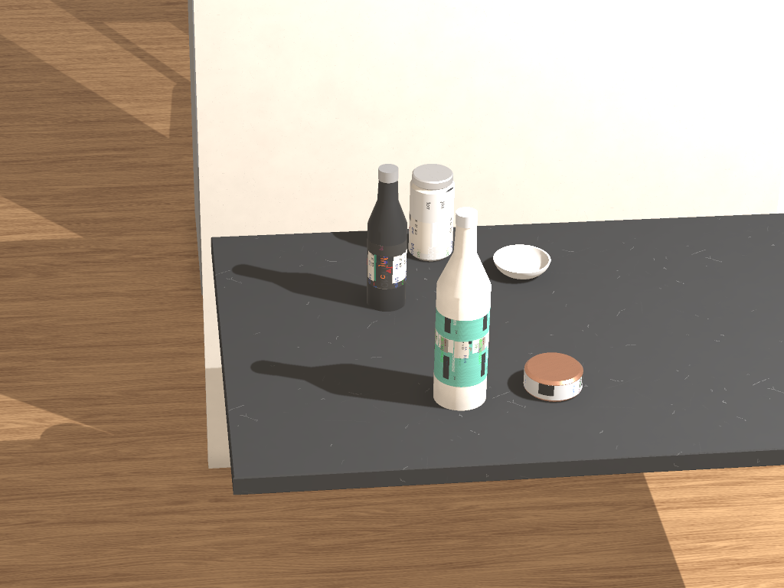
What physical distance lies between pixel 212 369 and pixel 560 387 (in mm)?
987

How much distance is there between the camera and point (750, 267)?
346.0cm

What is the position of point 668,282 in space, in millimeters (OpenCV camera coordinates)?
(433, -17, 3414)

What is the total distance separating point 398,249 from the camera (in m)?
3.274

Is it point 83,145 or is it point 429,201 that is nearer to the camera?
point 429,201

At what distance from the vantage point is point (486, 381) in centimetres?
310.8

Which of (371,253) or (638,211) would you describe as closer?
(371,253)

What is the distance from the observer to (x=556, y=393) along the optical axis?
3.107 metres

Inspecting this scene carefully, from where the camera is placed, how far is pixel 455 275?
9.840 ft

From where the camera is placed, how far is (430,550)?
382.3cm

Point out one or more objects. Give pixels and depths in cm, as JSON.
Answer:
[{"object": "jar", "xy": [431, 212], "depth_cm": 340.7}]

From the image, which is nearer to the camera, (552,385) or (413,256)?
(552,385)

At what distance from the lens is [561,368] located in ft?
10.269

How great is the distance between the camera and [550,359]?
3.151 metres

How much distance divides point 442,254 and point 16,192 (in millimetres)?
1756

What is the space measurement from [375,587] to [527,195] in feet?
2.394

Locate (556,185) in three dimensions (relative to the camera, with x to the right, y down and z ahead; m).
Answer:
(0.287, -0.189, 3.800)

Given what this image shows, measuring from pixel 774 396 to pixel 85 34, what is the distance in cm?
299.4
